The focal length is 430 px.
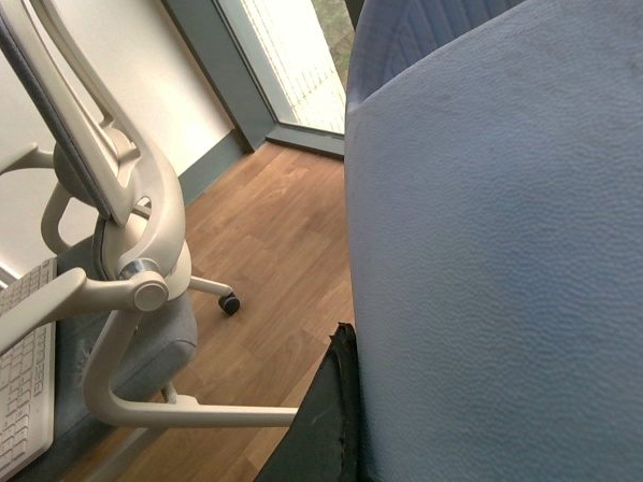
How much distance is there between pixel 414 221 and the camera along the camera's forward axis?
0.069 metres

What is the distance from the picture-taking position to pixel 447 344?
0.066 meters

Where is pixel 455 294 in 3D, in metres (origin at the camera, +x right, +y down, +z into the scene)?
(0.020, 0.008, 0.065)

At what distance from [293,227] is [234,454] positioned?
0.651 metres

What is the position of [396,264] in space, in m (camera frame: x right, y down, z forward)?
(0.013, 0.004, 0.072)

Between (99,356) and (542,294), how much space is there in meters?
0.516

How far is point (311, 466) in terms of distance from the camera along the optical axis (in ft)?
0.199

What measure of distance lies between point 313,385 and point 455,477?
0.025 meters

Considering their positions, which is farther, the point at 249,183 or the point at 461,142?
the point at 249,183

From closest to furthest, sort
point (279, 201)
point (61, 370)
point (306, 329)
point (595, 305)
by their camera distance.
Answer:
1. point (595, 305)
2. point (61, 370)
3. point (306, 329)
4. point (279, 201)

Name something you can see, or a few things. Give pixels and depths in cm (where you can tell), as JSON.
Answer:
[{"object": "white office chair", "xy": [109, 252]}, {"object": "keyboard", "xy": [12, 392], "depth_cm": 56.8}, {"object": "blue slipper", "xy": [506, 252], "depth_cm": 6.2}]

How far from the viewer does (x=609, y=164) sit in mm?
62

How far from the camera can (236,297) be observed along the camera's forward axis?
3.833ft

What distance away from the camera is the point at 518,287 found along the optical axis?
6.2 centimetres

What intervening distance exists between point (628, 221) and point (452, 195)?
0.025 meters

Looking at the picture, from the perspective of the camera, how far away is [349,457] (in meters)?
0.062

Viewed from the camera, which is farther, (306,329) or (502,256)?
(306,329)

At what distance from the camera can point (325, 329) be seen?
100.1 centimetres
